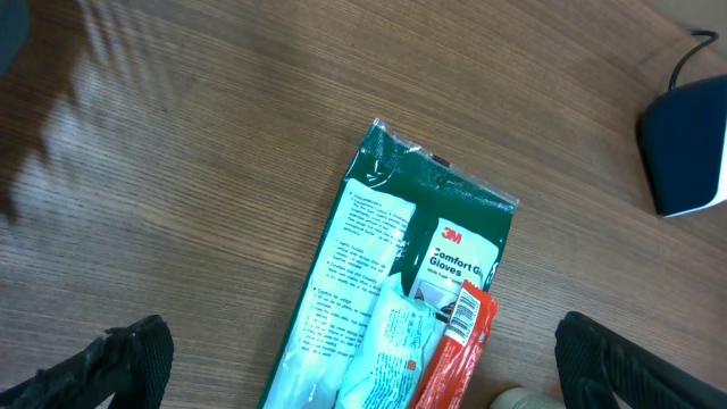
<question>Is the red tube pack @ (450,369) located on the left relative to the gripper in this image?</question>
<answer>No</answer>
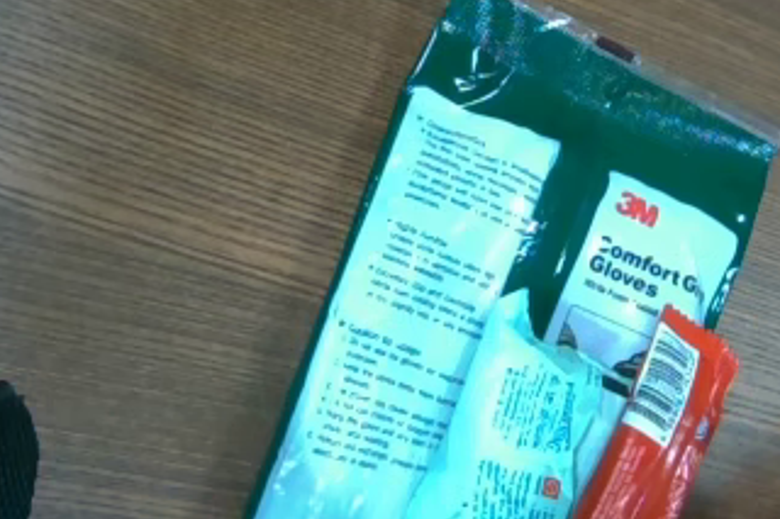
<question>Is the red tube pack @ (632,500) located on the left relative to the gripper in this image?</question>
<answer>No</answer>
